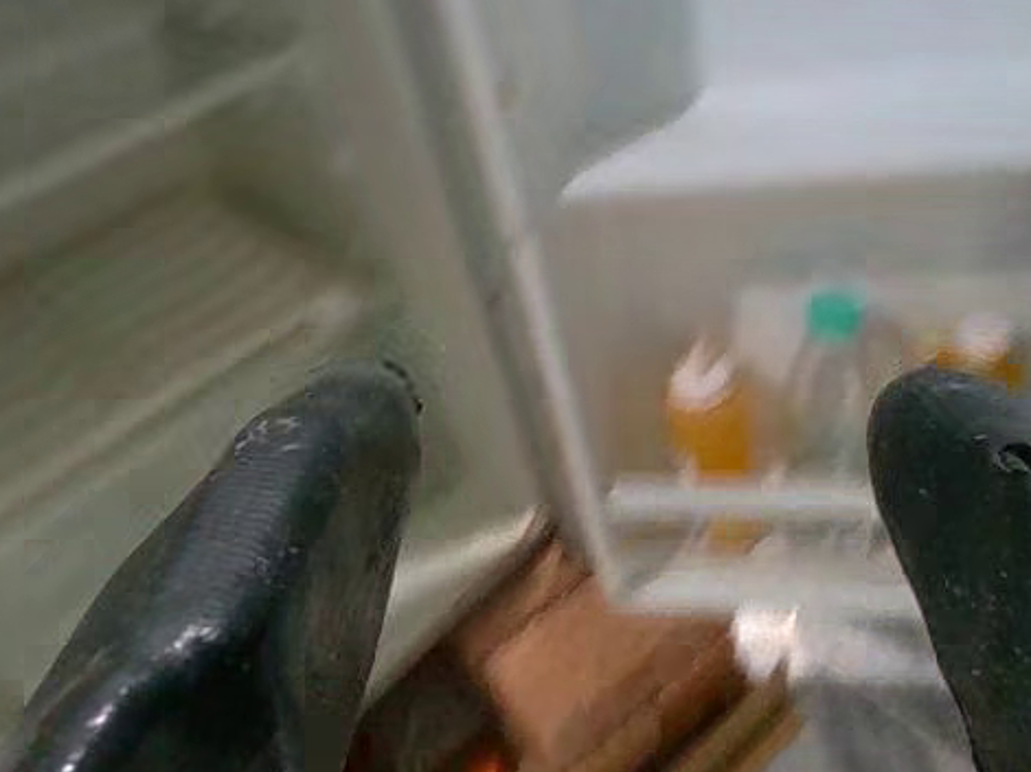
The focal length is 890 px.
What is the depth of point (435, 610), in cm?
74.1
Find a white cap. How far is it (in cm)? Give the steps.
Position in the image: (705, 376)
Edge pixels: (688, 407), (720, 349)
Size in pixels = √((720 − 688)² + (407 − 349)²) = 66 px
Physical size ≈ 4.1 cm
Distance from the camera = focal length × physical size ÷ size in pixels = 890 × 4.1 ÷ 66 = 55.3 cm
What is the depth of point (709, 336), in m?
0.531
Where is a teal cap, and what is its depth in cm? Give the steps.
Position in the image: (836, 310)
Edge pixels: (808, 316), (863, 316)
Size in pixels = 863 − 808 = 55 px
Physical size ≈ 3.1 cm
Distance from the camera = focal length × physical size ÷ size in pixels = 890 × 3.1 ÷ 55 = 50.2 cm
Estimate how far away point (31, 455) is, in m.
0.581
